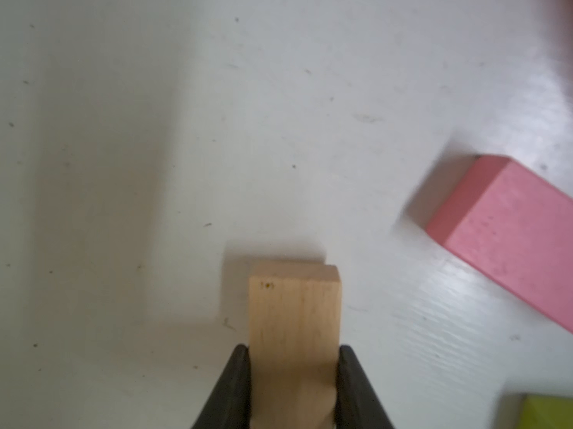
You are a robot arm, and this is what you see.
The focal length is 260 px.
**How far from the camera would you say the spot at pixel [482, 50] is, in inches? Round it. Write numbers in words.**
three inches

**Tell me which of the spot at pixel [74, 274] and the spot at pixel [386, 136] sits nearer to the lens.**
the spot at pixel [386, 136]

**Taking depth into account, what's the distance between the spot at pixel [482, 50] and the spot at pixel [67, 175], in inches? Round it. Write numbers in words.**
six inches

